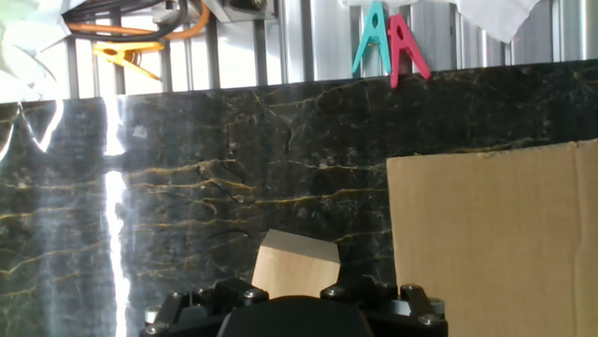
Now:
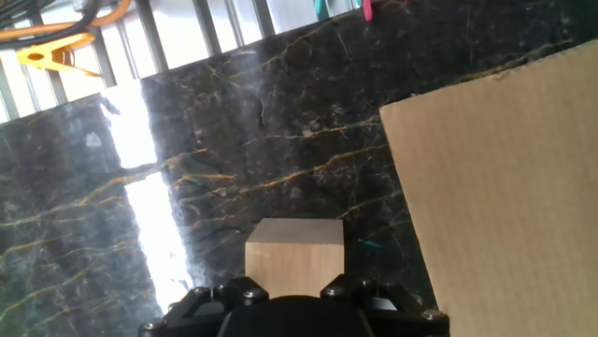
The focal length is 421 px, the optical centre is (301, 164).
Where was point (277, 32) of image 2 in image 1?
[316, 79]
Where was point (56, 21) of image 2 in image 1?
[133, 27]
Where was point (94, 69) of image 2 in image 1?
[156, 73]
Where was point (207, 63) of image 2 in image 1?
[254, 90]
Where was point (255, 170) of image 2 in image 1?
[272, 187]
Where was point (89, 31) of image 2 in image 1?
[159, 41]
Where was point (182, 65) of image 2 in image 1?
[233, 87]
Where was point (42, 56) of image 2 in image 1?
[116, 53]
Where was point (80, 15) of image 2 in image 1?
[156, 26]
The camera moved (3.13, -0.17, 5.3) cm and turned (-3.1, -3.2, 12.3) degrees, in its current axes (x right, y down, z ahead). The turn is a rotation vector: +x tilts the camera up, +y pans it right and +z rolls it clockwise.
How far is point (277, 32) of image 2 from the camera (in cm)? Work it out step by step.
Same point in image 1: (316, 79)
Lens distortion: small
Corrected for the turn = (316, 79) rotated by (3.1, 3.2, -12.3) degrees = (319, 51)
Shift in x = 319 − 277 = 42 px
Pixels from centre = 319 − 301 = 18 px
Depth = (focal length × move right − pixels from centre × move ahead) / shift = (421 × 3.13 − 18 × 5.3) / 42 = (1317.73 − 95.4) / 42 = 1222.33 / 42 = 29.1 cm
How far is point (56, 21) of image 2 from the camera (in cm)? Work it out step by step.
Same point in image 1: (133, 27)
Lens distortion: small
Corrected for the turn = (133, 27) rotated by (3.1, 3.2, -12.3) degrees = (130, 41)
Shift in x = 130 − 56 = 74 px
Pixels from centre = 130 − 301 = -171 px
Depth = (focal length × move right − pixels from centre × move ahead) / shift = (421 × 3.13 − (-171) × 5.3) / 74 = (1317.73 − (-906.3)) / 74 = 2224.03 / 74 = 30.1 cm
